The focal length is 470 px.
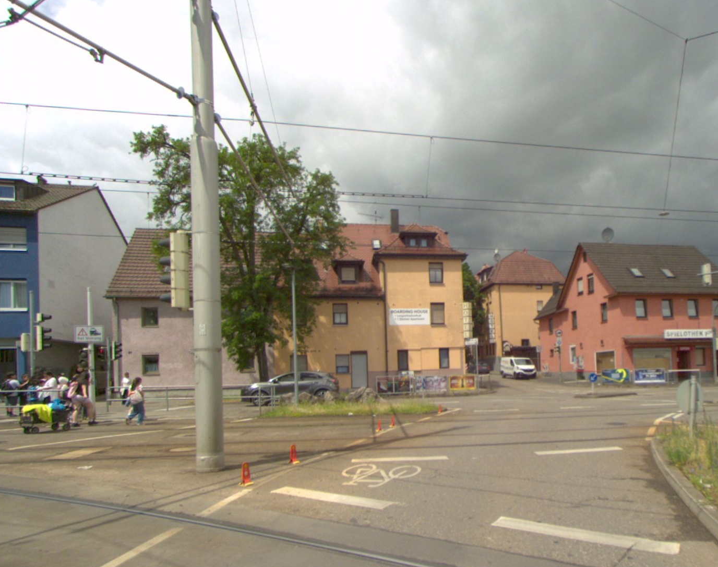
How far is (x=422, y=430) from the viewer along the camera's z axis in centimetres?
1146

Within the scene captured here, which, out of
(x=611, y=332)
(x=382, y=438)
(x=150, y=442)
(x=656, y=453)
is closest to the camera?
(x=656, y=453)

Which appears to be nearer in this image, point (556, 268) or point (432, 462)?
point (432, 462)

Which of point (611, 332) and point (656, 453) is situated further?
point (611, 332)

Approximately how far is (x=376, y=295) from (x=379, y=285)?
1011mm

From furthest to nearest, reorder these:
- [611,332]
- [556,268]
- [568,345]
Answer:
[556,268], [568,345], [611,332]

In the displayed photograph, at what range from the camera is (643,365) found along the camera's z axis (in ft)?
96.2

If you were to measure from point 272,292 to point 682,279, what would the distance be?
28.5 metres

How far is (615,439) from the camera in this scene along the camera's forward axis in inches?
344

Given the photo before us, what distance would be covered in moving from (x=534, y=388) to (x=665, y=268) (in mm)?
14582

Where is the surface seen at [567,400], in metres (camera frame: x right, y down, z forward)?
(9.22, 5.01, 19.12)

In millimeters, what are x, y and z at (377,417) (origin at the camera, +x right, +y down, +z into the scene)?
(626, 4154, 14648)

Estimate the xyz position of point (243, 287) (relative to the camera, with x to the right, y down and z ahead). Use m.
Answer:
(-5.06, 0.29, 24.14)

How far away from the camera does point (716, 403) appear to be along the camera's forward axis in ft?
50.1

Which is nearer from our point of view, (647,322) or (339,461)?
(339,461)

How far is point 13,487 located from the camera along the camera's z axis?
7311 millimetres

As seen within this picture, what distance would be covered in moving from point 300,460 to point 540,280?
175 ft

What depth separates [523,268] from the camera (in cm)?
5708

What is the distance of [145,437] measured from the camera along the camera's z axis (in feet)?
40.2

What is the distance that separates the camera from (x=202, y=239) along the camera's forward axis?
24.3ft

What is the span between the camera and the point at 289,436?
444 inches

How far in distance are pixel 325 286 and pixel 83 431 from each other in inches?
674

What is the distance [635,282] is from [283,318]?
23.8m
